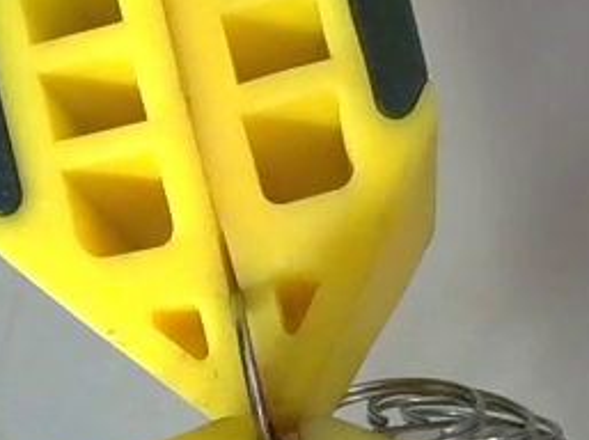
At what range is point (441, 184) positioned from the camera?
387 mm

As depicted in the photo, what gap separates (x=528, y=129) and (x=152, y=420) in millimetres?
222

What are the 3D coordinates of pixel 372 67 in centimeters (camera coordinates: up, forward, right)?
(1.6, 9.3, 0.8)

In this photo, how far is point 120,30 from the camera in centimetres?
9.3

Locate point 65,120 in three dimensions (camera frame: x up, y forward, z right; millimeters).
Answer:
(11, 97, -25)

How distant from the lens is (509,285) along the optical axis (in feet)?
1.189

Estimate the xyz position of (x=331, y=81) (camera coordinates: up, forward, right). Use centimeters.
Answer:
(1.4, 9.3, 0.4)

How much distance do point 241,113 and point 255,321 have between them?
0.021 metres

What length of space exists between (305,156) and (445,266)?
0.888ft

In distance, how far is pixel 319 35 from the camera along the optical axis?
0.097 meters

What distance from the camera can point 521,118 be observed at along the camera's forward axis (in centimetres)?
42.2

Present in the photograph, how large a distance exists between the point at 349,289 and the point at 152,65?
3.1 cm

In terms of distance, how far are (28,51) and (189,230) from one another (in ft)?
0.085

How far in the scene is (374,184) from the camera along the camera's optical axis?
9.3cm

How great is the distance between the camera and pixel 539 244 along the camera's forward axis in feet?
1.239

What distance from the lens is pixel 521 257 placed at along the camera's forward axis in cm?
37.2

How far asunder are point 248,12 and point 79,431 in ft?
0.743

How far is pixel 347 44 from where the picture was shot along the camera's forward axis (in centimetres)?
9.3
